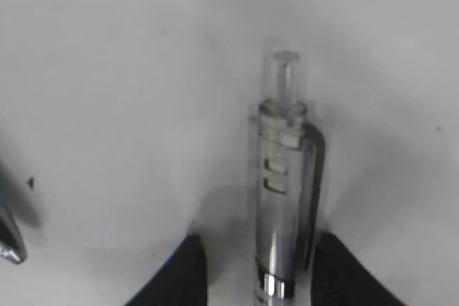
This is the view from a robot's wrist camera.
Needed: the hand-frame displacement taking the fingertips to the grey pen at [290, 143]. [cm] Spell it out.
one centimetre right, four centimetres up, one centimetre back

